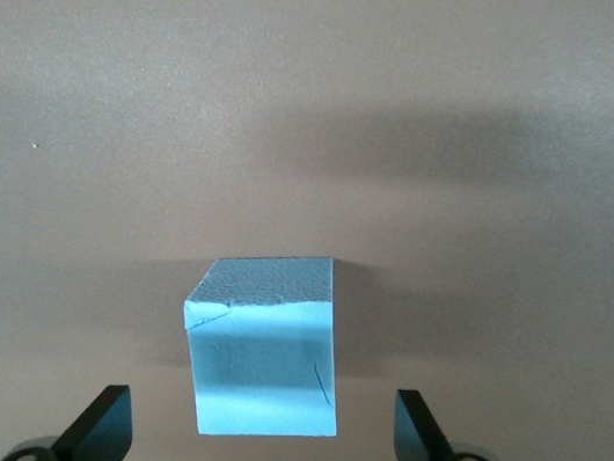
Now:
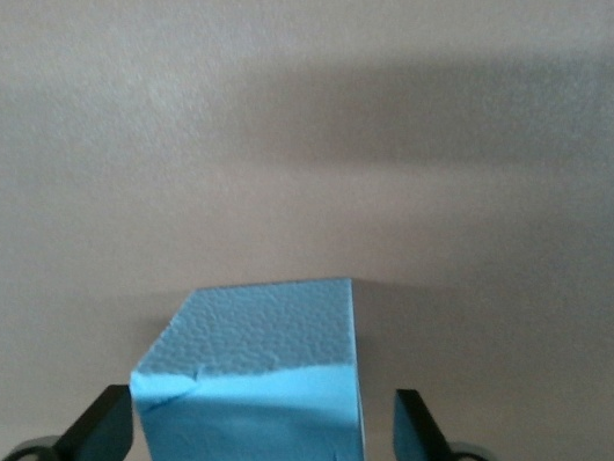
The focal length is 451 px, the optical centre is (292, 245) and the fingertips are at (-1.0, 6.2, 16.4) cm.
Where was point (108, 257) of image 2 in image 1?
[155, 230]
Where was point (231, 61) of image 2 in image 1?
[261, 98]
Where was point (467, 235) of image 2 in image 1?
[419, 233]
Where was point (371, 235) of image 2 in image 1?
[350, 228]
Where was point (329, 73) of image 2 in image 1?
[329, 112]
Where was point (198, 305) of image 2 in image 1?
[222, 267]
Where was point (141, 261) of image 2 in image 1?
[180, 234]
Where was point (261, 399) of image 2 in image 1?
[270, 322]
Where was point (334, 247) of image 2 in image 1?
[322, 235]
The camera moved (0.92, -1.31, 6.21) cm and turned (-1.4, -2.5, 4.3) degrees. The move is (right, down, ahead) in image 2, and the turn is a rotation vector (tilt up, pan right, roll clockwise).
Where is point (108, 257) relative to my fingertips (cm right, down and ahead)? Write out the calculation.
Match in image 1: (155, 230)
Lens distortion: small
Without the rotation = (155, 230) rotated by (1.4, 2.5, -4.3) degrees = (175, 229)
Parallax in x = 175 - 108 = 67 px
Pixels from centre = 175 - 292 = -117 px
Depth = (focal length * move right - pixels from centre * move ahead) / parallax = (451 * 0.92 - (-117) * 6.21) / 67 = (414.92 - (-726.57)) / 67 = 1141.49 / 67 = 17.0 cm
Right of the camera = (x - centre x) * depth / focal length = (108 - 292) * 17.0 / 451 = -6.9 cm
Down from the camera = (y - centre y) * depth / focal length = (257 - 245) * 17.0 / 451 = 0.5 cm
From the fingertips = (right, down, depth) - fingertips = (-6.9, 0.5, 17.0) - (-1.0, 6.2, 16.4) = (-5.9, -5.7, 0.6) cm
Between the fingers? no
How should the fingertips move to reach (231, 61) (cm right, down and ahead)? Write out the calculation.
Match in image 1: (261, 98)
Lens distortion: small
Without the rotation = (261, 98) rotated by (1.4, 2.5, -4.3) degrees = (269, 88)
Parallax in x = 269 - 231 = 38 px
Pixels from centre = 269 - 292 = -23 px
Depth = (focal length * move right - pixels from centre * move ahead) / parallax = (451 * 0.92 - (-23) * 6.21) / 38 = (414.92 - (-142.83)) / 38 = 557.75 / 38 = 14.7 cm
Right of the camera = (x - centre x) * depth / focal length = (231 - 292) * 14.7 / 451 = -2.0 cm
Down from the camera = (y - centre y) * depth / focal length = (61 - 245) * 14.7 / 451 = -6.0 cm
From the fingertips = (right, down, depth) - fingertips = (-2.0, -6.0, 14.7) - (-1.0, 6.2, 16.4) = (-1.0, -12.2, -1.7) cm
Between the fingers? no
